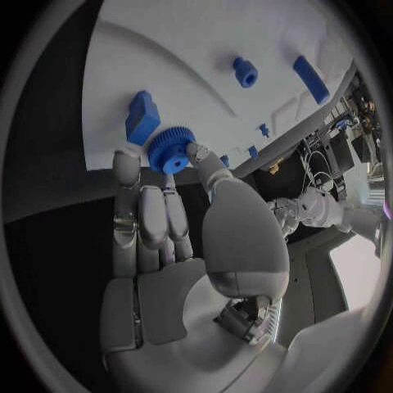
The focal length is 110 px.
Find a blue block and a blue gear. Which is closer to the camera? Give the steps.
Blue block: at (143, 117), depth ≈ 5.1 cm
Blue gear: at (169, 150), depth ≈ 11.0 cm
Comparison: 5.1 < 11.0
Answer: blue block
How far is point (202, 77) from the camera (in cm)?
6.2
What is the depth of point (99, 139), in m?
0.069
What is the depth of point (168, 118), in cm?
8.9
